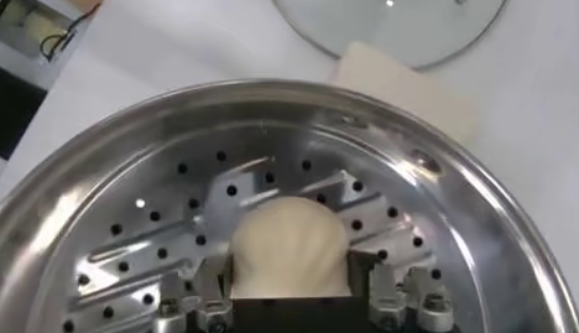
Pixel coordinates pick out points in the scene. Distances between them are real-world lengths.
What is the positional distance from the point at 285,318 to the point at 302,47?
321 mm

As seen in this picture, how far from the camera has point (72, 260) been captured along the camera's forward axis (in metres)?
0.229

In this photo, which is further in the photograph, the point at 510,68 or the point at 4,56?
the point at 4,56

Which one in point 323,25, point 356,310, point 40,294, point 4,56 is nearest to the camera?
point 356,310

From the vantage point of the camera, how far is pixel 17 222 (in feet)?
0.636

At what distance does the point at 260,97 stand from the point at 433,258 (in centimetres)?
13.9

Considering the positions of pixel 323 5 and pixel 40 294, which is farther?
pixel 323 5

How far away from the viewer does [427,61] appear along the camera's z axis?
16.76 inches

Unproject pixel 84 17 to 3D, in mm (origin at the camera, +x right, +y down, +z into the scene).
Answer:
(-470, -340, 923)

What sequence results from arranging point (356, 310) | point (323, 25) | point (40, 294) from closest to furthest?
point (356, 310) < point (40, 294) < point (323, 25)

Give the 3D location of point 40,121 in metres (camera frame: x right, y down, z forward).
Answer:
(-0.242, -0.043, 0.388)

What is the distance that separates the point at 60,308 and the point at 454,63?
0.413 metres

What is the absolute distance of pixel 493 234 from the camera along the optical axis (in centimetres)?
20.7

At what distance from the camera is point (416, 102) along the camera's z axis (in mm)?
421

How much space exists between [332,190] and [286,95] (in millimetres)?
70

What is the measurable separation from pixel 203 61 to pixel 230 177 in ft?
0.679

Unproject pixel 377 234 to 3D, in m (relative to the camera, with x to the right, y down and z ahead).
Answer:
(0.052, 0.040, 0.242)

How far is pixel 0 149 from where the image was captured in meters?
0.827

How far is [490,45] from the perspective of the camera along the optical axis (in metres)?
0.439

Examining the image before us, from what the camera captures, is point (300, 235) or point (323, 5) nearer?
point (300, 235)

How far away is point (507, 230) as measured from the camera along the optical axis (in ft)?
0.652

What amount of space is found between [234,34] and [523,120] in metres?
0.317

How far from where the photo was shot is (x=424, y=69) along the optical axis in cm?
42.8
